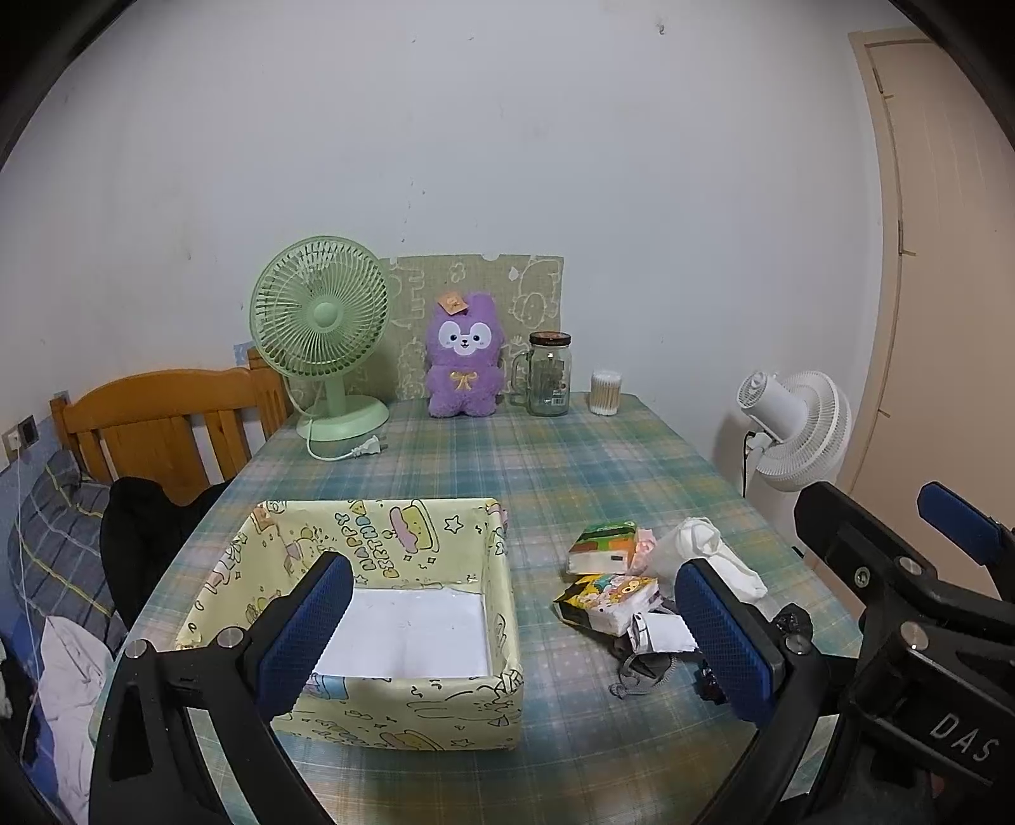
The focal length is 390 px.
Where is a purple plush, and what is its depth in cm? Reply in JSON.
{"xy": [463, 342], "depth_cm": 64.6}
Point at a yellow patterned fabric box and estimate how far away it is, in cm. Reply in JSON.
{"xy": [445, 545], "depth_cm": 29.1}
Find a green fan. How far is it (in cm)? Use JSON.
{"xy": [318, 304], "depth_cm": 46.0}
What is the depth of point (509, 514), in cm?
42.9
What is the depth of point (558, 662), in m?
0.26
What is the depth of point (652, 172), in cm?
61.1
